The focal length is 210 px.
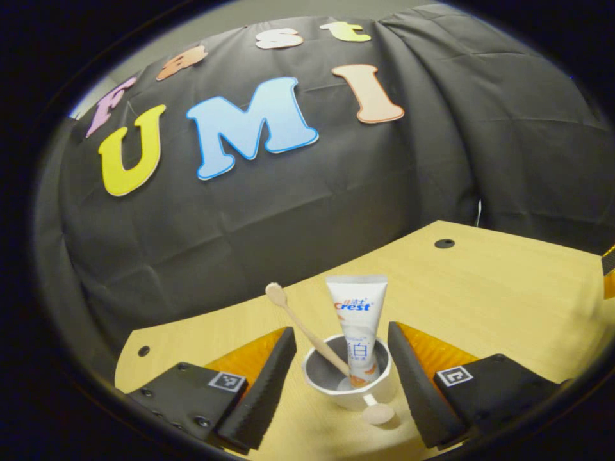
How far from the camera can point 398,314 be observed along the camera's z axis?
0.33 meters

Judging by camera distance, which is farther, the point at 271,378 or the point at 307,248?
the point at 307,248

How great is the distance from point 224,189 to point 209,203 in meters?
0.07

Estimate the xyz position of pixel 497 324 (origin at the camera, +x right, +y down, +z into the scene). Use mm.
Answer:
(304, 178, 191)

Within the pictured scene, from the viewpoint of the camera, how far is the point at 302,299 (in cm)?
49.2

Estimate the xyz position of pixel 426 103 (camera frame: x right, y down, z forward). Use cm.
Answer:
(46.0, -60.8, 58.3)

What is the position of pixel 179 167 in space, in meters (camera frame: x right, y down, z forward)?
(-0.414, -0.225, 0.535)

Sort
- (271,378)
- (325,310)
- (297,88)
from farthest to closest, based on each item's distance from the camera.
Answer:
(297,88) > (325,310) > (271,378)

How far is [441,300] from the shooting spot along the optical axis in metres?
0.32

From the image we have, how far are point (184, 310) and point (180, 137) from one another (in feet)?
2.17

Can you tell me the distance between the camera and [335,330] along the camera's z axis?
0.35 meters

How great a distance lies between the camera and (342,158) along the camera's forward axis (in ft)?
2.08

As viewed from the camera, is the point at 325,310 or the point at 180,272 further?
the point at 180,272

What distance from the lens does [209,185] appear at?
0.57 m

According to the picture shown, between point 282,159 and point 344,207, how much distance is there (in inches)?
10.49

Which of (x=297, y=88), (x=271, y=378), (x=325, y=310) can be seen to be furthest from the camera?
(x=297, y=88)

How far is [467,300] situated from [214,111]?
90.5 centimetres

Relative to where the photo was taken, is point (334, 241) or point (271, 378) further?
point (334, 241)

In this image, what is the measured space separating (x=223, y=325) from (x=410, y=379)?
51.2 cm

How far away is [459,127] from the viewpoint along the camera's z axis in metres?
0.59

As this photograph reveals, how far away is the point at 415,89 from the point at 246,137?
2.300 ft

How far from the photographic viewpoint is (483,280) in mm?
305

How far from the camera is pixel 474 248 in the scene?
42.5cm
